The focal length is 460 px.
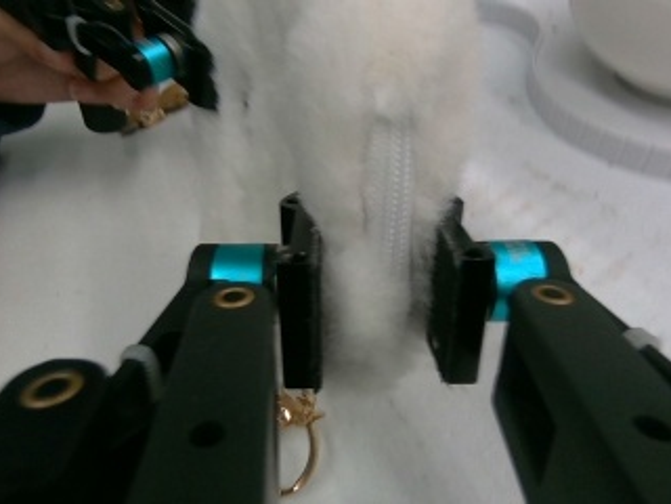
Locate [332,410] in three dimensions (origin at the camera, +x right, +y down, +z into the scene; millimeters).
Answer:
(-1, 54, 153)

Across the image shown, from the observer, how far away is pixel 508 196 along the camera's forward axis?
206 mm

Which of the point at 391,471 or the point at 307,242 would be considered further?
the point at 391,471

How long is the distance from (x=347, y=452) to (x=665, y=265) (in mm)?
135

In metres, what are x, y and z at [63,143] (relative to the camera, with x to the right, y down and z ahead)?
(-0.190, -0.075, 0.313)

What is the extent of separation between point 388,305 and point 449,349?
16 millimetres

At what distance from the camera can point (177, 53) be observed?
16.3 cm

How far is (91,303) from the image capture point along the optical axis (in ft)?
0.682

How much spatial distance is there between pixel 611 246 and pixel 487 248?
119mm

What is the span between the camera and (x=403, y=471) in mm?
137

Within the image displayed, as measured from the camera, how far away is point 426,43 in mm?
87

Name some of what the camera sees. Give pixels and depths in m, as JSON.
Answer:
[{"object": "white zipper", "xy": [397, 190], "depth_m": 0.095}, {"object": "gold clasp", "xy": [298, 442], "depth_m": 0.148}]

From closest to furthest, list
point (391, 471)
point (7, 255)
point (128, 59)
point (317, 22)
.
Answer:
point (317, 22), point (391, 471), point (128, 59), point (7, 255)

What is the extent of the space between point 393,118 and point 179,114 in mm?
262

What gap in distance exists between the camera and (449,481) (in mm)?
133

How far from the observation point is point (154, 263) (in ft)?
0.717

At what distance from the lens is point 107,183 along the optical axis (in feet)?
0.890
